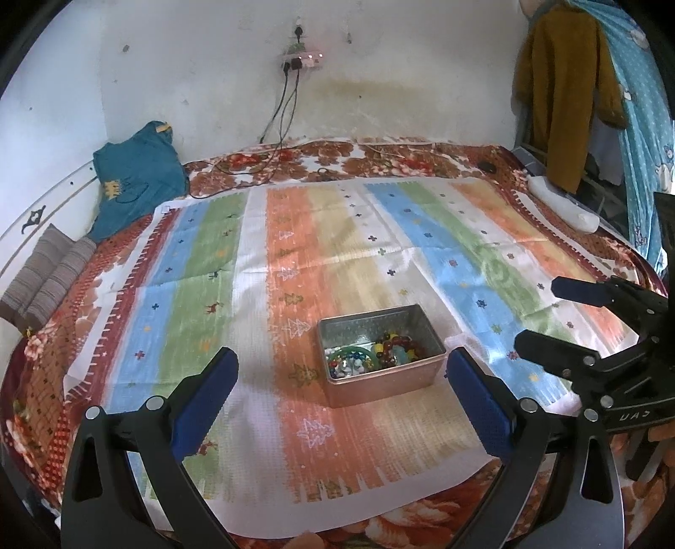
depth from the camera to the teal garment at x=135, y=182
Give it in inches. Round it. About 27 in.
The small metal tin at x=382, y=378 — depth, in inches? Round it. About 10 in.
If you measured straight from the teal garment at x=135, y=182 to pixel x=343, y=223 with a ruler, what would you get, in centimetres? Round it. About 80 cm.
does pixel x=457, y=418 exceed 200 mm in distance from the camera Yes.
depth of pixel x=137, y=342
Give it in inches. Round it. About 13 in.
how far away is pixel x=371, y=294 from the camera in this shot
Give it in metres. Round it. About 0.45 m.
